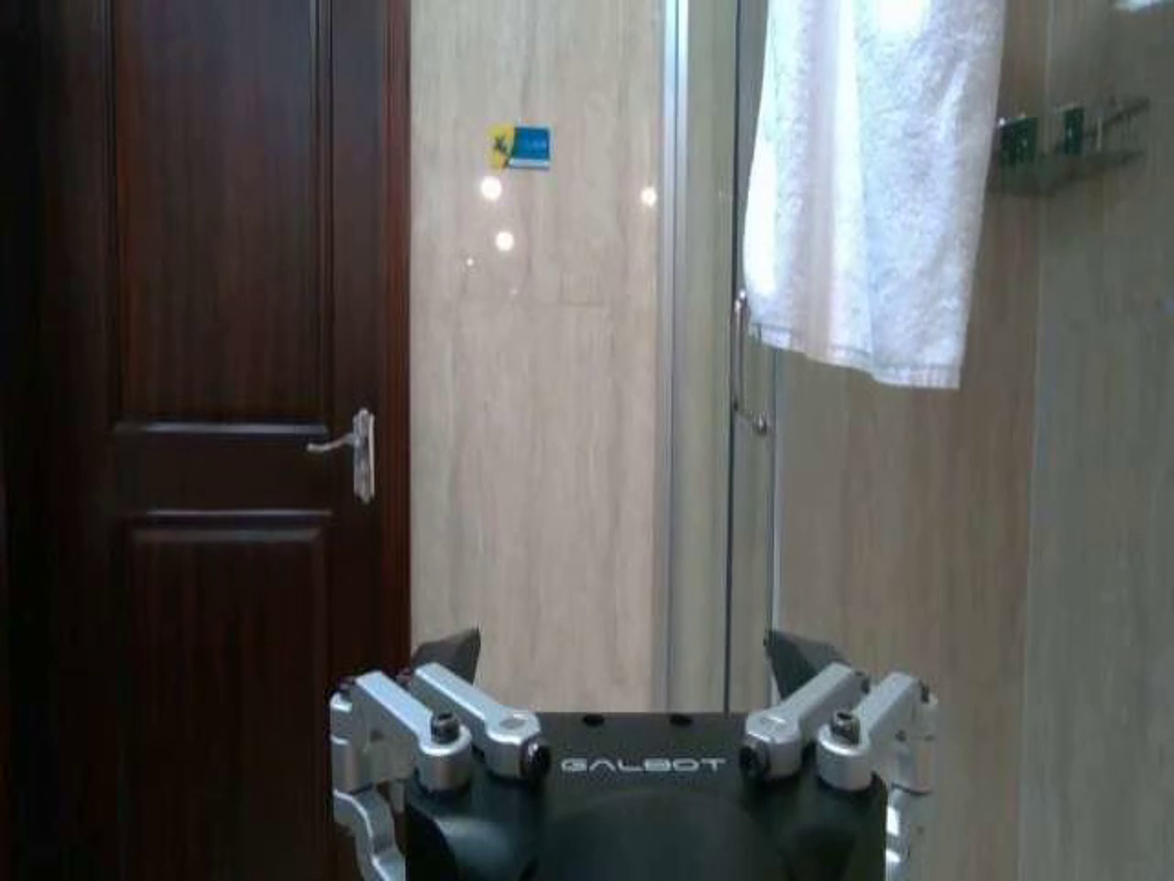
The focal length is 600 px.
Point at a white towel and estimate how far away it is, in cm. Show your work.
Position in the image: (877, 87)
Edge pixels: (753, 170), (982, 196)
Span in pixels = sqrt((982 - 753)^2 + (196 - 170)^2) = 230 px
Actual span: about 24.4 cm
Distance = focal length * actual span / span in pixels = 600 * 24.4 / 230 = 63.7 cm
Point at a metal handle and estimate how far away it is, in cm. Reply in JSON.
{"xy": [360, 439], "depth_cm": 131.1}
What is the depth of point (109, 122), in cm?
124.3
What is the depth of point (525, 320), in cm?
127.2
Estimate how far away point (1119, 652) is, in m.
1.16
